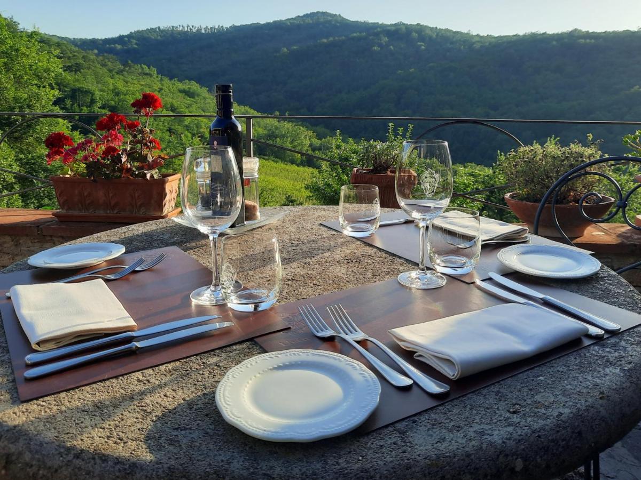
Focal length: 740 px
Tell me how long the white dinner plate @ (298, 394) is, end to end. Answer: About 5.8 in
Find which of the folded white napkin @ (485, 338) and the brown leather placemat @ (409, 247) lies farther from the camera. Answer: The brown leather placemat
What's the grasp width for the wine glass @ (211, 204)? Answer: About 2.7 in
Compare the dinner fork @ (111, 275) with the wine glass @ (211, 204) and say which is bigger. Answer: The dinner fork
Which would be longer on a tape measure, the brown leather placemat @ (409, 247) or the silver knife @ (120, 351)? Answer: The brown leather placemat
